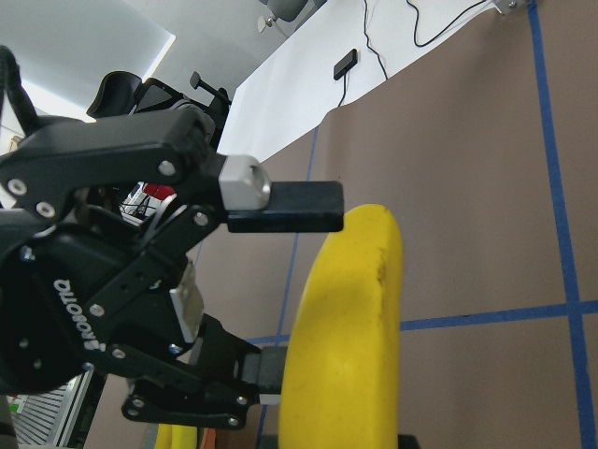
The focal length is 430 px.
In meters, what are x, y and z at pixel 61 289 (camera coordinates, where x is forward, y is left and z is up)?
(0.175, 0.097, -0.027)

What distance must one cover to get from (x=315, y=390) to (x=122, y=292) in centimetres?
8.7

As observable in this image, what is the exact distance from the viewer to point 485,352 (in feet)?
1.237

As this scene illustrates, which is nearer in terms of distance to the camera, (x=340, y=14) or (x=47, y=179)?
(x=47, y=179)

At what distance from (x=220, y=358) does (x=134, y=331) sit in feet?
0.157

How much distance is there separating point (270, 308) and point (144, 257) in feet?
1.742

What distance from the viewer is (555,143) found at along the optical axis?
1.331ft

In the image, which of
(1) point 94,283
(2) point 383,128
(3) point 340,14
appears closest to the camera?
(1) point 94,283

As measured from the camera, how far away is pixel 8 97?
0.172 metres

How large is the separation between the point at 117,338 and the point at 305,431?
99 mm

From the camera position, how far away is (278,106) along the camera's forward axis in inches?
50.99

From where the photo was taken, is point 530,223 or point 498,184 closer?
point 530,223

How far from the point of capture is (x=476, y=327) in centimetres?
39.3

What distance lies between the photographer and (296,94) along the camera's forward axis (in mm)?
1227

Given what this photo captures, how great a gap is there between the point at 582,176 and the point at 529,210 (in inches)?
2.01

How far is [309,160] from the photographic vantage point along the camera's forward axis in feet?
2.548

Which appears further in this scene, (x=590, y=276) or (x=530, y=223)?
(x=530, y=223)

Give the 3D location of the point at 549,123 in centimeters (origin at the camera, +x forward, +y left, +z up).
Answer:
(41.9, -24.4, 9.6)

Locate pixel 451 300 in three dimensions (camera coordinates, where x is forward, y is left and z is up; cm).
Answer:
(42.6, -15.1, -7.7)

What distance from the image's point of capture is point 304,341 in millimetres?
152

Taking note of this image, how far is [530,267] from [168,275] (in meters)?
0.327

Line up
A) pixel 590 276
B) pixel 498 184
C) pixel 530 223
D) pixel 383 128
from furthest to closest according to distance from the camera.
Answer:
1. pixel 383 128
2. pixel 498 184
3. pixel 530 223
4. pixel 590 276

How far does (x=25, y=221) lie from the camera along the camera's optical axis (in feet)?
0.529
